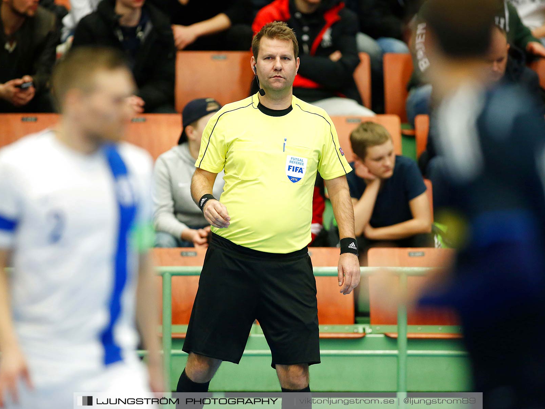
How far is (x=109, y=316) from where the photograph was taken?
406 centimetres

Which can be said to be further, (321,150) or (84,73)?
(321,150)

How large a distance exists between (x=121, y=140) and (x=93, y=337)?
0.58m

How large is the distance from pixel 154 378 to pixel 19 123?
22.7ft

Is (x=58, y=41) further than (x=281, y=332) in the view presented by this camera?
Yes

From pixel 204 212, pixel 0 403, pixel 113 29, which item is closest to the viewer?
pixel 0 403

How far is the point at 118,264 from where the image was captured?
13.4ft

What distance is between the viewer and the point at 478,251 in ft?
12.6

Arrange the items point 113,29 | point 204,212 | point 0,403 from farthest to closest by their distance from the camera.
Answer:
point 113,29
point 204,212
point 0,403

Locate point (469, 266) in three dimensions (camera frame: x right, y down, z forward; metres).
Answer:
(0.55, 0.17, 3.90)

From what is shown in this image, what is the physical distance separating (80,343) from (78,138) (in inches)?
22.9

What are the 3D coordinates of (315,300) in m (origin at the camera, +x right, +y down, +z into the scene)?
(0.20, 0.45, 6.55)

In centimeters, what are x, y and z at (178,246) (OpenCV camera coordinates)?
(-63, 29, 947)

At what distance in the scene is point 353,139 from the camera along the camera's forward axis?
916 cm

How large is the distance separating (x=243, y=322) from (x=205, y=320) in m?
0.18

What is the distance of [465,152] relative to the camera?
3857 mm

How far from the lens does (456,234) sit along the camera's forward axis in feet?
13.0

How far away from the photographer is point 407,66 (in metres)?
12.4

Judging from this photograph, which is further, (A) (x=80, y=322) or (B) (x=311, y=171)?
(B) (x=311, y=171)

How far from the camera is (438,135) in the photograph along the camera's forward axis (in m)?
4.04

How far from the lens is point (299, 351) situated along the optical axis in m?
6.36

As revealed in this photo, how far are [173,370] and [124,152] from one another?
419cm

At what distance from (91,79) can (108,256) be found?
529 millimetres
